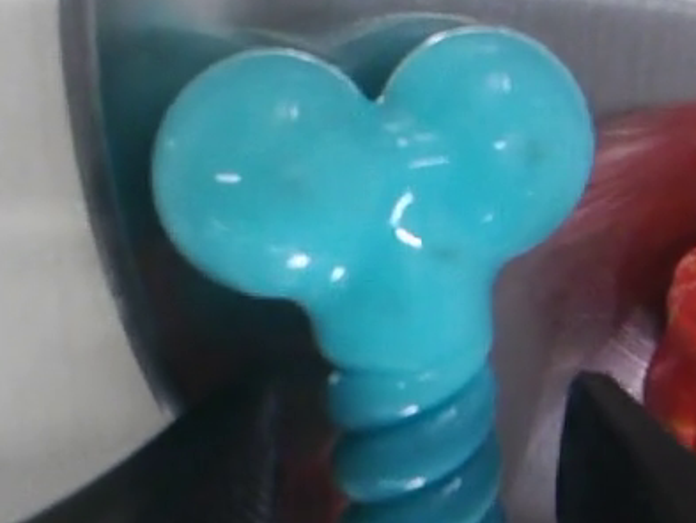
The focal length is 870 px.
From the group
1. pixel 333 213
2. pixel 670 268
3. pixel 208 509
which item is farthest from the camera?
pixel 670 268

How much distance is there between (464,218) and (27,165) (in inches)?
2.40

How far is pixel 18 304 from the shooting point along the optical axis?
0.427ft

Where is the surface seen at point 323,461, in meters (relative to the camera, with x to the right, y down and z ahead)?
(-0.004, 0.031, 0.138)

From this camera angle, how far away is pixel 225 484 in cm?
9.1

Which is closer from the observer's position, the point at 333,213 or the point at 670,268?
the point at 333,213

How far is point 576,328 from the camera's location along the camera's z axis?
6.03 inches

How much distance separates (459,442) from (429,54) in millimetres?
51

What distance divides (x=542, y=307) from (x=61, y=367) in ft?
0.26

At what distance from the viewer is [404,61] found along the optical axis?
0.12 meters

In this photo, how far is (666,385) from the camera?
0.453 ft

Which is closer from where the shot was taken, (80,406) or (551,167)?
(551,167)

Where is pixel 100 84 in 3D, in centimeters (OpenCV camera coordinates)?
(-3.2, -2.3, 11.6)

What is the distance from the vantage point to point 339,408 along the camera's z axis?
0.387ft

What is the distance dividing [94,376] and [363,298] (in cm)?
4.9

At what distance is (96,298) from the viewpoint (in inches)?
5.24

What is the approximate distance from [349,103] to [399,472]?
48mm

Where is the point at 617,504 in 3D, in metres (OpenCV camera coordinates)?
(0.029, 0.026, 0.095)

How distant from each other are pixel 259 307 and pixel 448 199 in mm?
35

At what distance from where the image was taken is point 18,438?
0.449ft

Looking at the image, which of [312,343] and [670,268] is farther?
[670,268]

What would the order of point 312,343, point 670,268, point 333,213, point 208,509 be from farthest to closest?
1. point 670,268
2. point 312,343
3. point 333,213
4. point 208,509

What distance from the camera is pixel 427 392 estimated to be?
0.371ft
